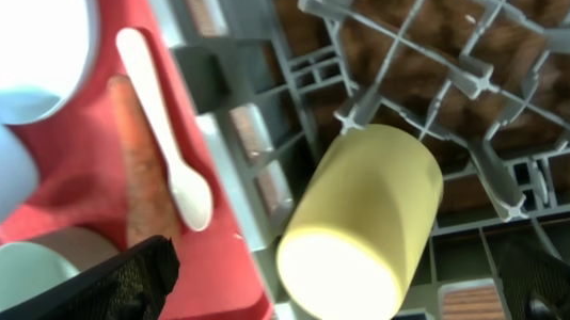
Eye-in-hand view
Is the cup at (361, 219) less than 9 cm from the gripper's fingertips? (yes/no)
Yes
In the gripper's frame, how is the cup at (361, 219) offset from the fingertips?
1.0 cm to the right; 2.0 cm down; 3.9 cm forward
